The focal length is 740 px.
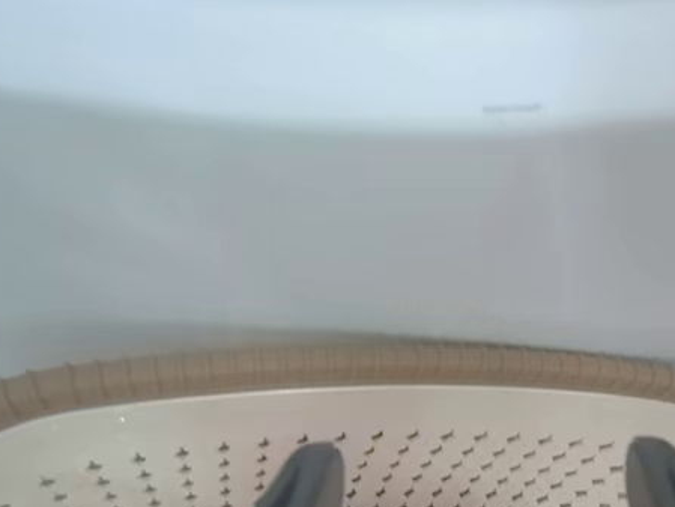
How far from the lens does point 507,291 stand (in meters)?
0.163

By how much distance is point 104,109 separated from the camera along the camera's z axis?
132 millimetres

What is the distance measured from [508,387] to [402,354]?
34 millimetres

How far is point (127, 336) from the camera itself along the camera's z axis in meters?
0.183

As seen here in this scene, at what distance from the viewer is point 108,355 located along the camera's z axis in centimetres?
19.0

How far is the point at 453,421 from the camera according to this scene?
0.211 meters

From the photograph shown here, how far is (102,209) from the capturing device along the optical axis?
0.147 meters

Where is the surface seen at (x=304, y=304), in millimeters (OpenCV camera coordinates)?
(-7, 12, 171)

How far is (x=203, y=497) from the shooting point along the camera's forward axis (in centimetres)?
23.2

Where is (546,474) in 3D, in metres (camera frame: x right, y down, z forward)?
(0.069, 0.073, 0.230)

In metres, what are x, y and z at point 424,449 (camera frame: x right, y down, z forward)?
(0.027, 0.061, 0.222)

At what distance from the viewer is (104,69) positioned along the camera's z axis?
12.7 centimetres

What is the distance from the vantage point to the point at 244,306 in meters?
0.172

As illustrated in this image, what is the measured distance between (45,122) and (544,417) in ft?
0.491
